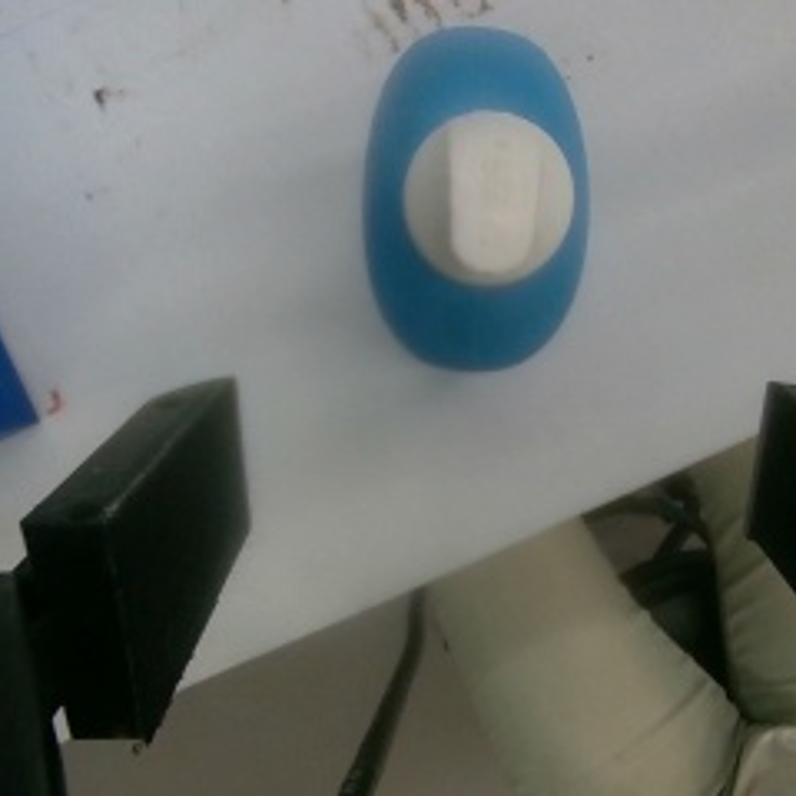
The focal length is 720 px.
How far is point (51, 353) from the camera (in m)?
0.32
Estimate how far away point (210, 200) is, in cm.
31.7
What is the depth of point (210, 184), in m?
0.32
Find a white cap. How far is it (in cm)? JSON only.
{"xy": [489, 187], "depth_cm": 12.9}
